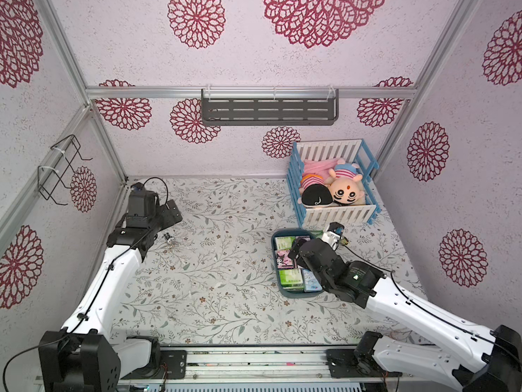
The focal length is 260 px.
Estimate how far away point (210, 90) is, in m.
0.93
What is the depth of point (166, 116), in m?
1.05
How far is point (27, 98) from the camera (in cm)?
70.5
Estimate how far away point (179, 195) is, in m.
1.18
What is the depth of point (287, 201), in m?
1.16
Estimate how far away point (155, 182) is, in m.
1.23
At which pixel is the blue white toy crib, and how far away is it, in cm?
(302, 150), 109.8 cm
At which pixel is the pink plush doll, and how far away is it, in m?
(314, 193), 1.030 m
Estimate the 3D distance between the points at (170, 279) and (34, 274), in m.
0.39
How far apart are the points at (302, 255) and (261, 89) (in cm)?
62.9
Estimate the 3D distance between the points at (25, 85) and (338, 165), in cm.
105.9
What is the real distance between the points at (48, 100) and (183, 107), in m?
0.43
